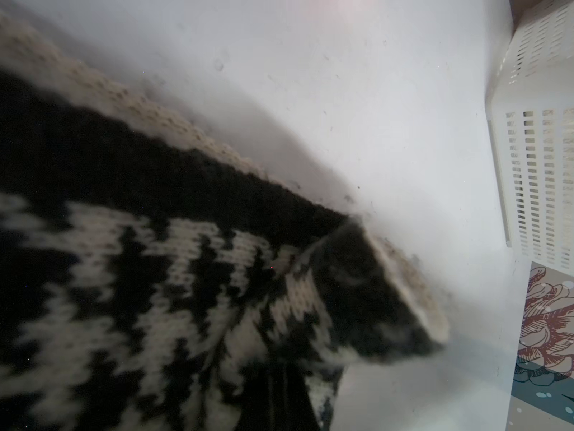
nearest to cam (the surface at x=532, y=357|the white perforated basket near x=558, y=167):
white perforated basket near x=558, y=167
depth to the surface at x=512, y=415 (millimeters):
612
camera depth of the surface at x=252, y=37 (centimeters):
9
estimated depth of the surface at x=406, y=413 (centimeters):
21
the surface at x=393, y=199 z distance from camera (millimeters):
170
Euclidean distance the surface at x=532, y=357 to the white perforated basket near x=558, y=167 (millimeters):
589
